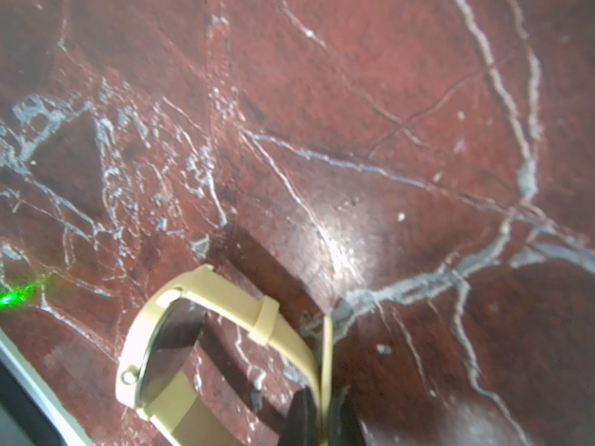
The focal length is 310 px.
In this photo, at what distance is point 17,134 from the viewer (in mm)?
136

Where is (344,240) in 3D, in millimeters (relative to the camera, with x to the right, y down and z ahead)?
(13, 4, 86)

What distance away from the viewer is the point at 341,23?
75 millimetres

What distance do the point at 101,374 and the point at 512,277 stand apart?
0.168 m

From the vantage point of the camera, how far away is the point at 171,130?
103 mm

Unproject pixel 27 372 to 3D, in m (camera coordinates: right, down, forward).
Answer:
(-0.143, 0.075, 0.174)

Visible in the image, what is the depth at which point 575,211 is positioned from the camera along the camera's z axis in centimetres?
6.2

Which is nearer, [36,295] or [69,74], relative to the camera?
[69,74]

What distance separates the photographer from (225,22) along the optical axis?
0.288 feet

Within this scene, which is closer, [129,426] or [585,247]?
[585,247]

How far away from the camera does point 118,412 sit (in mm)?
149

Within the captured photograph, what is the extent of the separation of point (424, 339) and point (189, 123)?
91 millimetres

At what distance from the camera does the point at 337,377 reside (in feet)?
0.311

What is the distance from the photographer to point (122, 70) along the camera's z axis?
10.7 cm

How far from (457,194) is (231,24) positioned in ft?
0.239

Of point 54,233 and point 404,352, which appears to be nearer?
point 404,352

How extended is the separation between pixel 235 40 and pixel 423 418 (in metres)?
0.112
